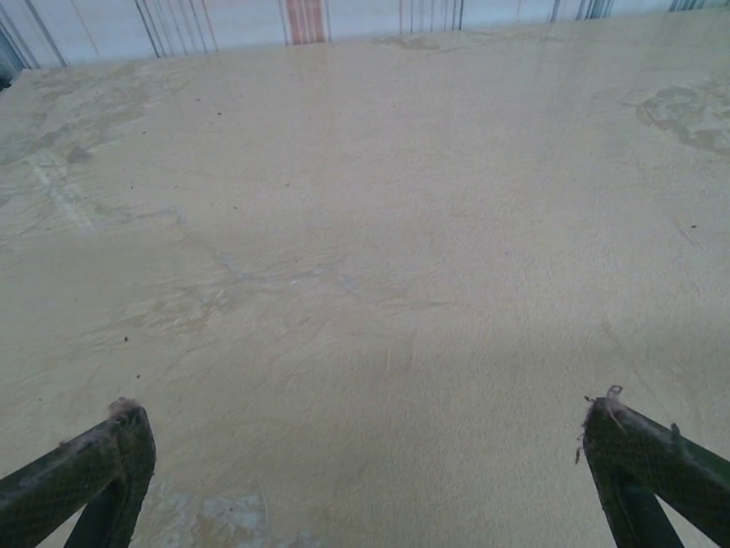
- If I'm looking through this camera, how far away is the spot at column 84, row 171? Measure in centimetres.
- approx. 27.5 centimetres
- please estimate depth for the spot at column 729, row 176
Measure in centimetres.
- approx. 23.7 centimetres
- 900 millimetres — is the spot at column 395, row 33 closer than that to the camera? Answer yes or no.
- yes
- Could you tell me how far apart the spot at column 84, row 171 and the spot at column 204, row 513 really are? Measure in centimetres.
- approx. 22.6 centimetres
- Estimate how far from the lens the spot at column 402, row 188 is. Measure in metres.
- approx. 0.246 metres
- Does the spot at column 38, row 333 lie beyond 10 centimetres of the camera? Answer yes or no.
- yes
